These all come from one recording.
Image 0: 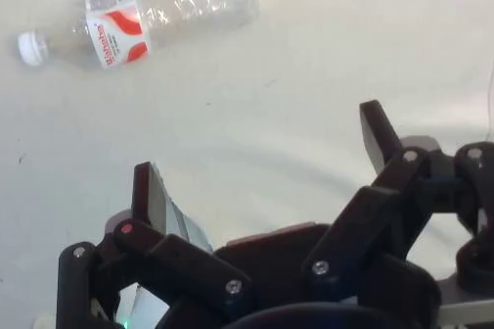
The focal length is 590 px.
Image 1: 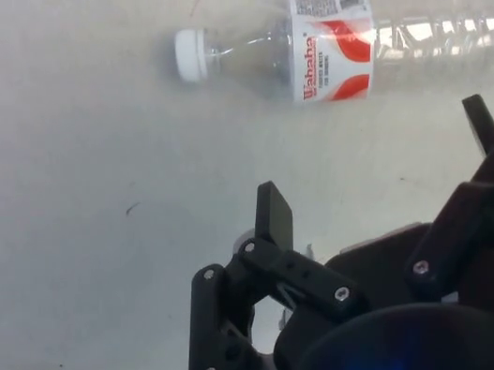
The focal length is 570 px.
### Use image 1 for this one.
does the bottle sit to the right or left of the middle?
Right

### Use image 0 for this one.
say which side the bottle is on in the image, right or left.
Left

